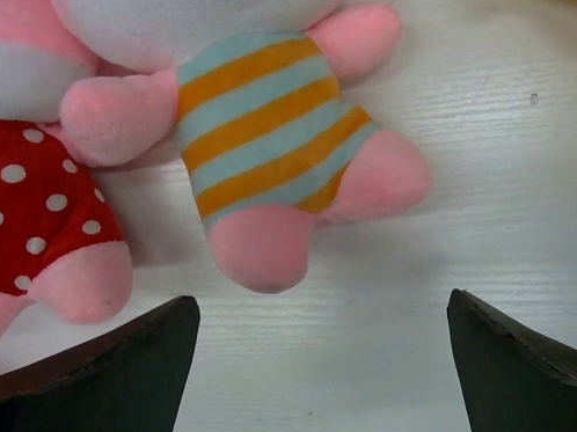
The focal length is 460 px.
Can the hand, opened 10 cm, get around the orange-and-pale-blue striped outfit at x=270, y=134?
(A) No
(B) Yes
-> B
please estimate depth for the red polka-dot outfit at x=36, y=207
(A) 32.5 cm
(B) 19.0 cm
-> B
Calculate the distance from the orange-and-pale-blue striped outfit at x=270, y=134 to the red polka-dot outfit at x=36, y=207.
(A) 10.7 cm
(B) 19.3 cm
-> A
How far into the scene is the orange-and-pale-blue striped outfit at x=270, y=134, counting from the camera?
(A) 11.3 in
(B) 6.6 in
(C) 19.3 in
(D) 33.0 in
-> B
